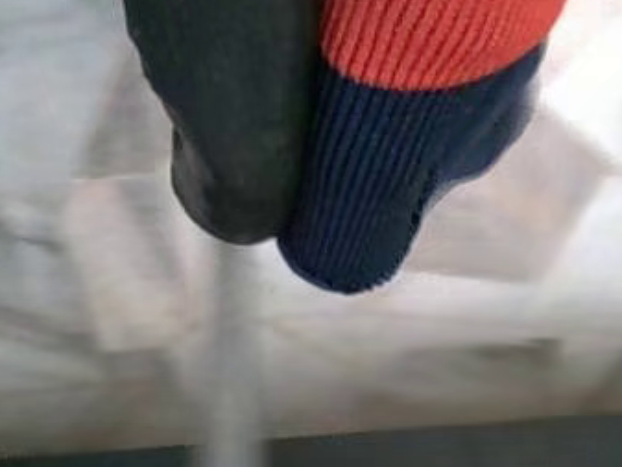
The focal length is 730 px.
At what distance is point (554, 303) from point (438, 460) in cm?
33.9

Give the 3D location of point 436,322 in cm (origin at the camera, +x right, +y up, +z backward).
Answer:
(17.3, -12.5, -103.5)

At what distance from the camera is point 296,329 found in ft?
3.33

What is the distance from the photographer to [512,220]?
3.104ft

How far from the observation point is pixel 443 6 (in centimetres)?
6.0

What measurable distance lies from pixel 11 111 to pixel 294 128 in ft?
2.67

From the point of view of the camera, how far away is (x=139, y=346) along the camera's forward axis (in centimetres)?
100.6

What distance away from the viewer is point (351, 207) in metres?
0.08

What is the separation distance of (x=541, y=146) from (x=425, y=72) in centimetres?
87.3

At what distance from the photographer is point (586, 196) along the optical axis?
0.94 m

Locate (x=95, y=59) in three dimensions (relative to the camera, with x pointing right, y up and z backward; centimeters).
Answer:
(-22.9, 18.2, -78.1)

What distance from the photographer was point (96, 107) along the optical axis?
31.82 inches

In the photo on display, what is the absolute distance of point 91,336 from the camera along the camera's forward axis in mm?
988

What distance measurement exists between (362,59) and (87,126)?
80.5 cm

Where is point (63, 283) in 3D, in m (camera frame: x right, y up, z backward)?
(-0.318, -0.065, -0.931)

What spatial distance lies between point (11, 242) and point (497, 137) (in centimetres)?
89.7

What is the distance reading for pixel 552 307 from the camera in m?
1.04
